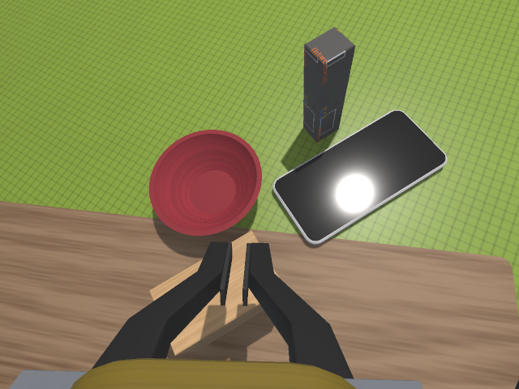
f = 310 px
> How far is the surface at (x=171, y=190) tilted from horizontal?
Approximately 49 deg
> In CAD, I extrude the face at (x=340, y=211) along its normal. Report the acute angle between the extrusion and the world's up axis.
Approximately 0 deg
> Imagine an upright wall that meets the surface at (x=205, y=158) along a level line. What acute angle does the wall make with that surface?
Approximately 43 deg
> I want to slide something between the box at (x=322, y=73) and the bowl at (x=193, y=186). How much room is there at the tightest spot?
Approximately 0.060 m
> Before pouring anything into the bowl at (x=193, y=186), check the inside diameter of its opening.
Approximately 0.092 m
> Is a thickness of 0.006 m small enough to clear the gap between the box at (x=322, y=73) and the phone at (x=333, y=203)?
Yes
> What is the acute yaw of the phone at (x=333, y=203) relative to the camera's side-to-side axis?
Approximately 30 deg
